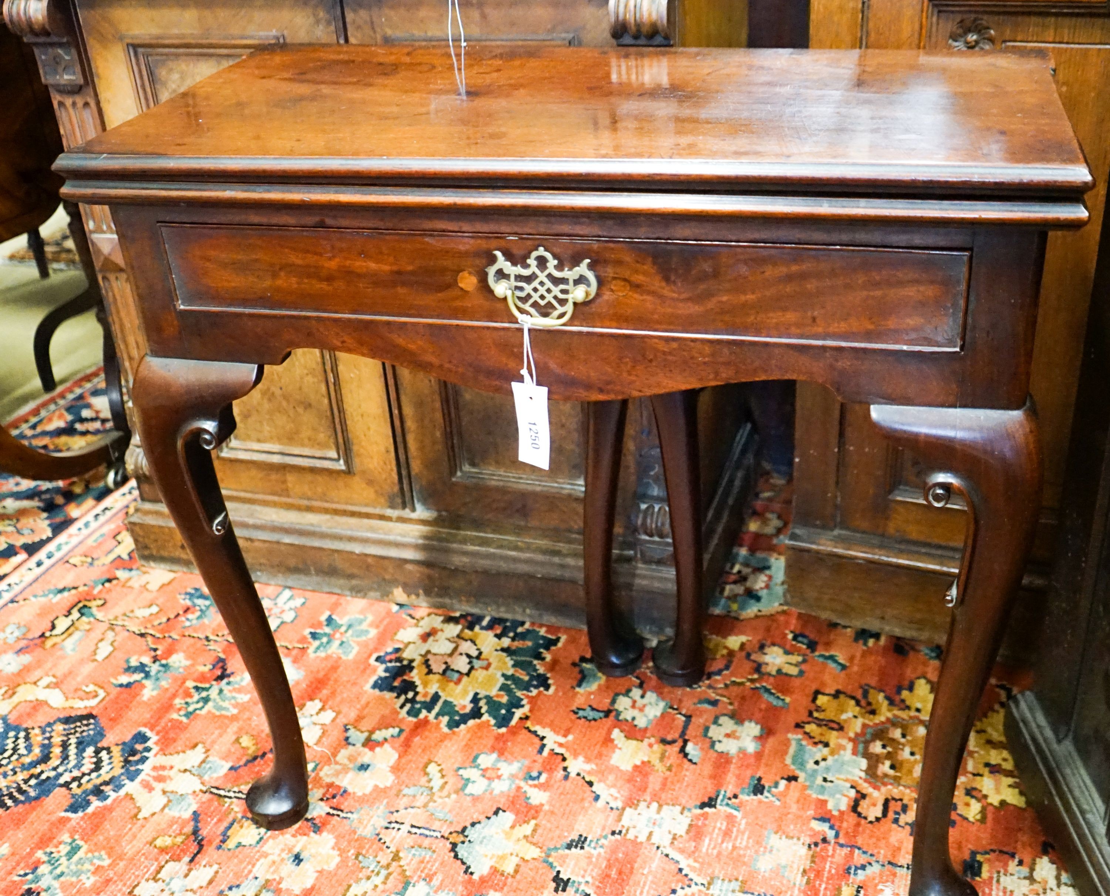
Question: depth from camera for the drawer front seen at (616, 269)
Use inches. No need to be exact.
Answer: 56 in.

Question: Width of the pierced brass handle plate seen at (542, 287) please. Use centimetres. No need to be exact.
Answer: 9 cm.

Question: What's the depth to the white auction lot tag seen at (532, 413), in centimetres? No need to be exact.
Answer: 152 cm.

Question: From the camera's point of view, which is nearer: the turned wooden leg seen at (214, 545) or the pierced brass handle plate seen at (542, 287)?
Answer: The pierced brass handle plate.

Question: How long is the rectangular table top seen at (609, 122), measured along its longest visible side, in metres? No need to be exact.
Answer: 0.83 m.

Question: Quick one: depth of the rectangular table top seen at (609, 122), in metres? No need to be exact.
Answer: 1.48 m.

